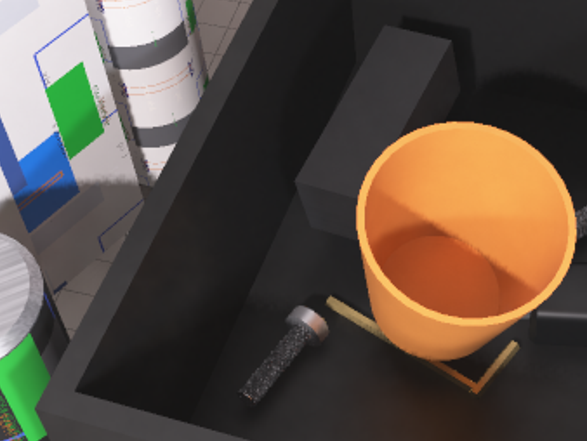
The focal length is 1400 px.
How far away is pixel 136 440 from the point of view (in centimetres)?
47.5

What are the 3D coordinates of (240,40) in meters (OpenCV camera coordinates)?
(-0.022, -0.074, 0.583)

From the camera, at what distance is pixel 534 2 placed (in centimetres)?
65.4

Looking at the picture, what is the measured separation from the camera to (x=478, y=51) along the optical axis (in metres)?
0.69

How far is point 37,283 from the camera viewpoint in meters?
0.52

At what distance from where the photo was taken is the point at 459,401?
60.3 centimetres

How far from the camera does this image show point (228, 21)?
2.500 ft

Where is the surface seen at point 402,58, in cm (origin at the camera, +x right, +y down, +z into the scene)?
(5.0, -7.4, 64.4)

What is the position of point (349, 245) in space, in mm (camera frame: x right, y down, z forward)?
(27, 12, 660)

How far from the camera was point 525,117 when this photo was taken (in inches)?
27.49

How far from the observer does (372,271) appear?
528mm

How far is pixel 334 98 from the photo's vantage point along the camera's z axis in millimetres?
708
